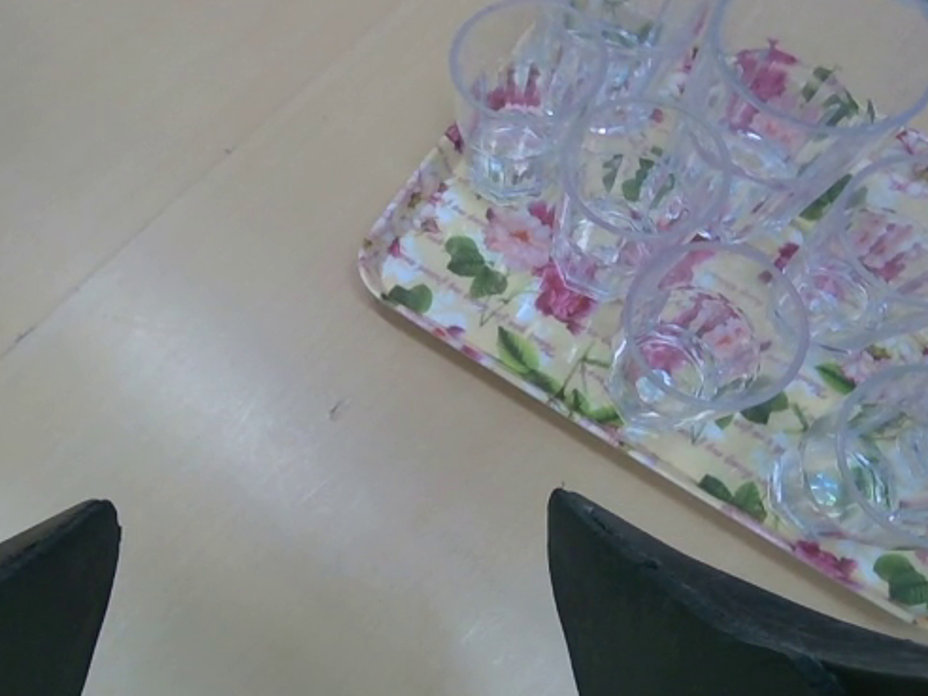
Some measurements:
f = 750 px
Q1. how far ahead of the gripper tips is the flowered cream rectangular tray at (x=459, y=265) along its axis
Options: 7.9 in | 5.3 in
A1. 7.9 in

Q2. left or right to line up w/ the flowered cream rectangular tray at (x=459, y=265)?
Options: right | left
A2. right

